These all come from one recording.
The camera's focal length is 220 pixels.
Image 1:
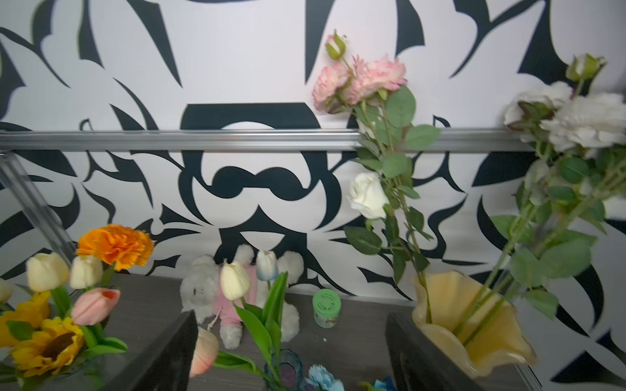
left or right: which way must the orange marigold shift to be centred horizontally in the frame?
right
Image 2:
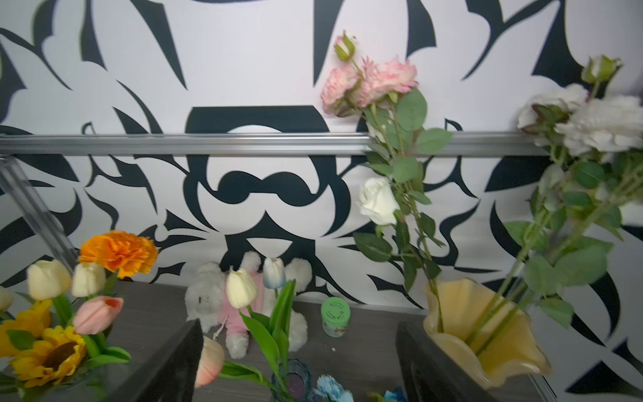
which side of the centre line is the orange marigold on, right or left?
left
